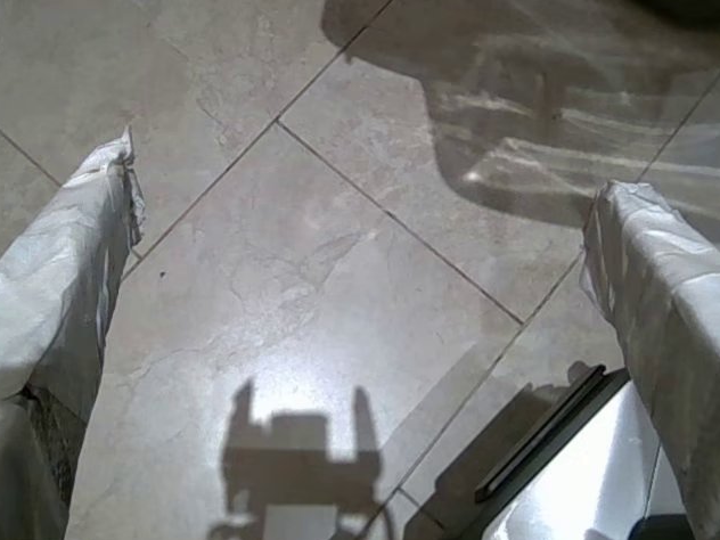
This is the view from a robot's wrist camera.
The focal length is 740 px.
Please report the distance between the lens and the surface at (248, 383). Approx. 0.75 meters
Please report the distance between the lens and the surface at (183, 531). Approx. 0.72 meters
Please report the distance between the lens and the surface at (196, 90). Approx. 0.81 meters
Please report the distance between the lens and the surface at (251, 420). Approx. 0.75 meters
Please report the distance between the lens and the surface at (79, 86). Approx. 0.80 meters
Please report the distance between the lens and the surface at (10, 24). Approx. 0.80 meters
